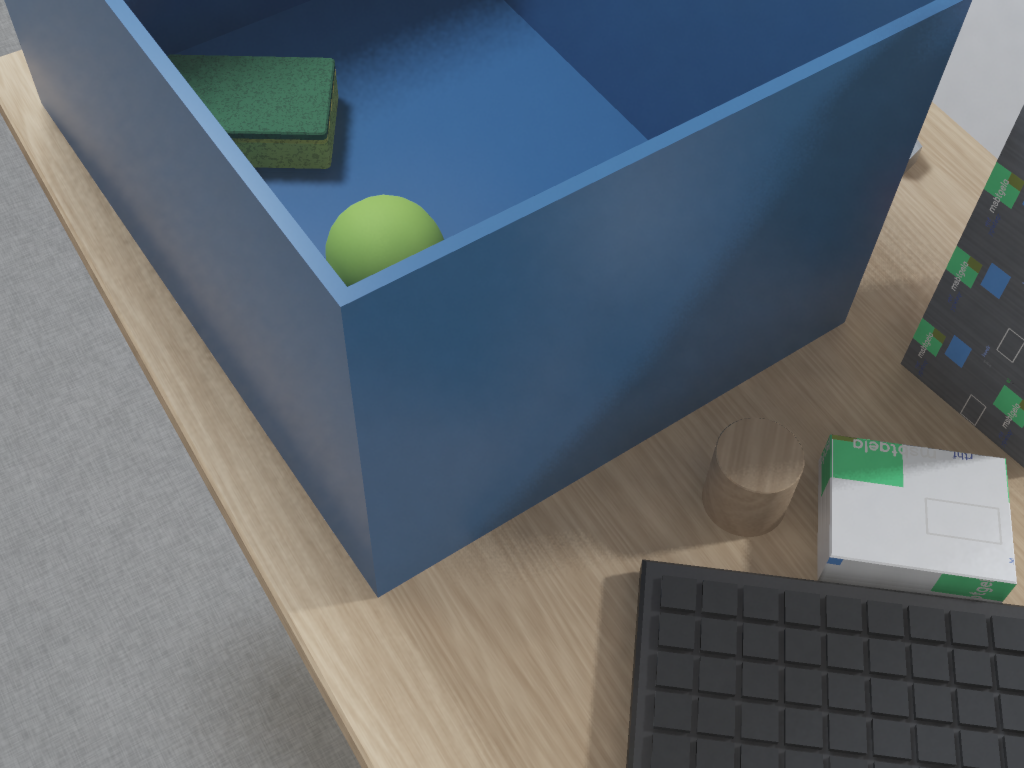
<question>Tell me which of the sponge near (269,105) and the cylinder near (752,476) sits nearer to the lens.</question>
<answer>the cylinder</answer>
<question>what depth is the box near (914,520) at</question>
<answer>60.3 cm</answer>
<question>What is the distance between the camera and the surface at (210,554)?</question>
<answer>131.3 cm</answer>
